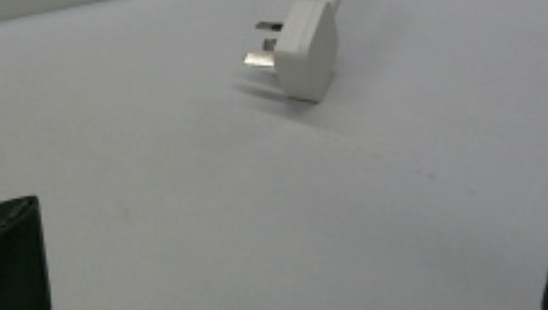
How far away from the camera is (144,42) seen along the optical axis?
0.972 feet

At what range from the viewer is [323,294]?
0.166 metres

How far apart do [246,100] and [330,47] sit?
0.046 m

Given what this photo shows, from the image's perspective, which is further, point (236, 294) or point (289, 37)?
point (289, 37)

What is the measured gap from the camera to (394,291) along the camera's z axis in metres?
0.165

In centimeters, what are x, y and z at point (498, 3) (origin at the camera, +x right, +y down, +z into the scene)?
(12.4, -8.4, 30.1)

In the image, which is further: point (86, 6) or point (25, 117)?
point (86, 6)

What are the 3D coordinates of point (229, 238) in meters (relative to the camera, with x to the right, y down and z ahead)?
(-0.016, 0.030, 0.186)

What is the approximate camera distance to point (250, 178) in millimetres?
209

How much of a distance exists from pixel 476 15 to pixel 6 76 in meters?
0.256

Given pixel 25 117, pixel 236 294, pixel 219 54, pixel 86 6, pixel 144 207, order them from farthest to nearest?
pixel 86 6 > pixel 219 54 > pixel 25 117 > pixel 144 207 > pixel 236 294

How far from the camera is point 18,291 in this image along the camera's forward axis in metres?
0.079

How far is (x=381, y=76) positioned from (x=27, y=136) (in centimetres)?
16.8

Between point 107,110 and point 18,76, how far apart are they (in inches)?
2.69

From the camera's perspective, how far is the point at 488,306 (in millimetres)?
160

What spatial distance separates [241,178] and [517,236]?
101mm

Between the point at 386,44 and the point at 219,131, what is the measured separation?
104 mm

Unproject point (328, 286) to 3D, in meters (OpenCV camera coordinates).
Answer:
(0.017, 0.042, 0.168)

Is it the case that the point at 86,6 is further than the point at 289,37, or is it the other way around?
the point at 86,6

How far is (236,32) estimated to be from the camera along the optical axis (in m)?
0.298

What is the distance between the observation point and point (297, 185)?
0.204 m

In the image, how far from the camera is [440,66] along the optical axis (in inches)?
10.17

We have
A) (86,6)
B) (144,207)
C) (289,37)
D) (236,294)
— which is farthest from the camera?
(86,6)
